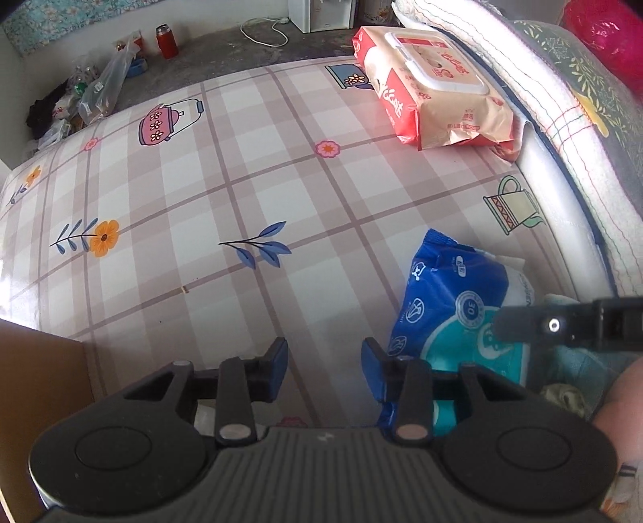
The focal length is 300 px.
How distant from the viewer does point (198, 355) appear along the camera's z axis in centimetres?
18.9

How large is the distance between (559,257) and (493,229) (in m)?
0.08

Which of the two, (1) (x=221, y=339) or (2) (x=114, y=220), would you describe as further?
(2) (x=114, y=220)

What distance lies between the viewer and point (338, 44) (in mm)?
1072

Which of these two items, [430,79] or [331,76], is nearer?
[430,79]

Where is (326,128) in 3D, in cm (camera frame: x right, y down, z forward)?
(0.2, -13.3, 25.5)

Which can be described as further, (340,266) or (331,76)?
(331,76)

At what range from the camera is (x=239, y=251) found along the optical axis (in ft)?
0.70

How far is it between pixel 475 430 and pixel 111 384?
237 mm

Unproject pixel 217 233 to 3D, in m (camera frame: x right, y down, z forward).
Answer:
(-0.081, -0.031, 0.219)

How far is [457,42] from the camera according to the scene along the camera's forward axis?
271mm

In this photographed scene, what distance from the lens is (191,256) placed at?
212mm

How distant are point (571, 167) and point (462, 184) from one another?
0.12 metres

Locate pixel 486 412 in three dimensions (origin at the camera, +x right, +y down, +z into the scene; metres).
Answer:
(0.040, 0.034, 0.062)

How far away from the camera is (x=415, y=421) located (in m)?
0.06

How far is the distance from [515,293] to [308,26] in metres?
1.50

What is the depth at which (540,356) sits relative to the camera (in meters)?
0.14

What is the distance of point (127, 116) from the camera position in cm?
26.8

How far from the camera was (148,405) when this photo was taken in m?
0.06

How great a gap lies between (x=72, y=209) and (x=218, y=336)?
22.1 cm

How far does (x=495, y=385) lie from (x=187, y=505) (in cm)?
8.4

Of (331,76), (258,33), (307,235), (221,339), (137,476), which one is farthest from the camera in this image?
(258,33)

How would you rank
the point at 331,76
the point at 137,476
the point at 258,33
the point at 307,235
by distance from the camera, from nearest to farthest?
1. the point at 137,476
2. the point at 307,235
3. the point at 331,76
4. the point at 258,33
